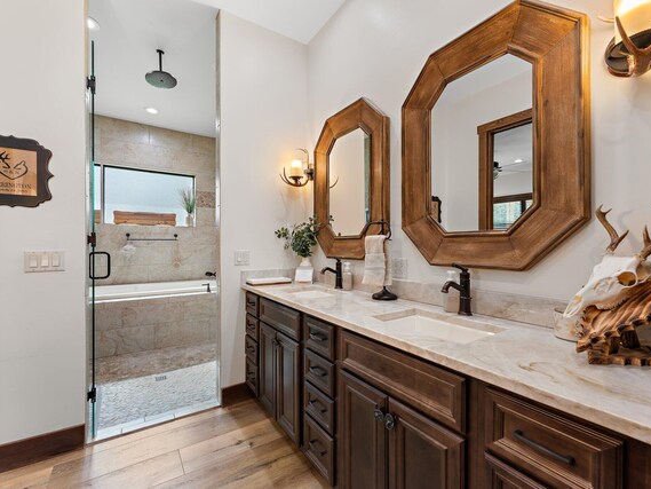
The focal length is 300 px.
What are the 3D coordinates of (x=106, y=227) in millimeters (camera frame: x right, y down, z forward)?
(-3014, -238, 4119)

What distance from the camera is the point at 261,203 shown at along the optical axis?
101 inches

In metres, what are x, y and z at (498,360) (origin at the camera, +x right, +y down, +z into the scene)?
(0.49, 0.33, 0.84)

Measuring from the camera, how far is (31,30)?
179cm

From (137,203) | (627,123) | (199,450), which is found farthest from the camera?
(137,203)

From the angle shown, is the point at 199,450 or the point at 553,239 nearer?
the point at 553,239

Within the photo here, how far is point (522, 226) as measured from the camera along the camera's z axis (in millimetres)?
1242

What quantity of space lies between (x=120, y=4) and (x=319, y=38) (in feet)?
5.07

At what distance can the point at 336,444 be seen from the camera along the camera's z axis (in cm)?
137

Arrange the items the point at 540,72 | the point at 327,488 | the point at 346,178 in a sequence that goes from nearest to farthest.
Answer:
the point at 540,72, the point at 327,488, the point at 346,178

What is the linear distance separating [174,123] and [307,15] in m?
2.79

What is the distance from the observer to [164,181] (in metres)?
4.62

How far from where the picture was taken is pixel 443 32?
5.13 ft

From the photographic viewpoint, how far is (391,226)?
188cm

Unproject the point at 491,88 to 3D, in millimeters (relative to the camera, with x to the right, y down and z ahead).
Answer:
(780, -732, 1387)

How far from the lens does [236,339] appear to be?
2.42 meters

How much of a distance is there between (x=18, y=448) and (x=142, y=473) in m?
0.76

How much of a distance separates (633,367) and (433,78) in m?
1.50

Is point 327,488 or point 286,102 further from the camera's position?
point 286,102

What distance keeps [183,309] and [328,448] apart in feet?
9.71

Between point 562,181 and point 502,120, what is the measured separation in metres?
0.40

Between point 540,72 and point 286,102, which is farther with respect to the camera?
point 286,102

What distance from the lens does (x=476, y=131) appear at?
146 cm
